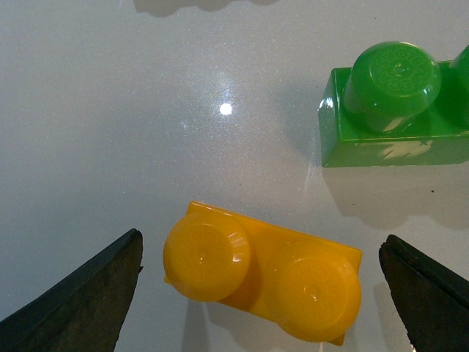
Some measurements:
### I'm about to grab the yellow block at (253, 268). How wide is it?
2.9 cm

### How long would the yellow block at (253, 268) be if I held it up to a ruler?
5.9 cm

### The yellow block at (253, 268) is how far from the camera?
9.4 cm

